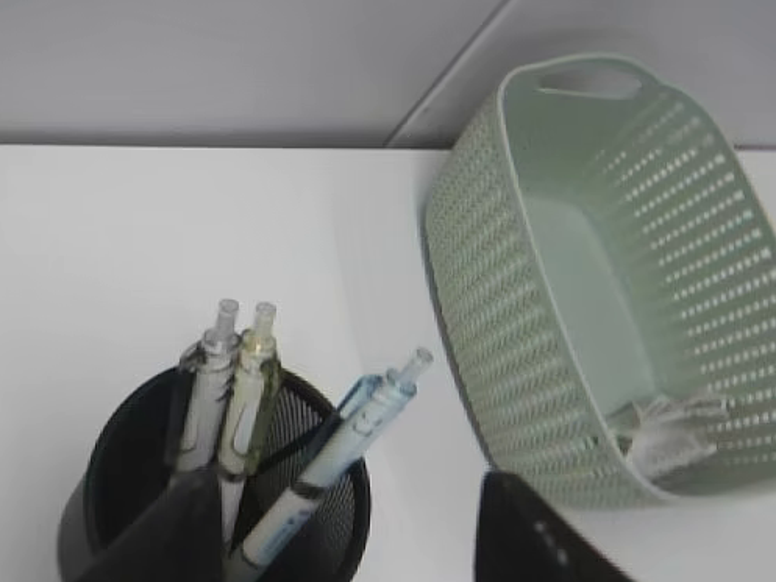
Query: how far do the fingers have to go forward to get to the pen holder near column 309, row 574
(in metres) Round it.
Result: ~0.09 m
Query: To get the tool pointing straight at the pen holder near column 309, row 574, which way do I go and by how much? (in metres) Round it.
Result: 0.01 m left and 0.08 m down
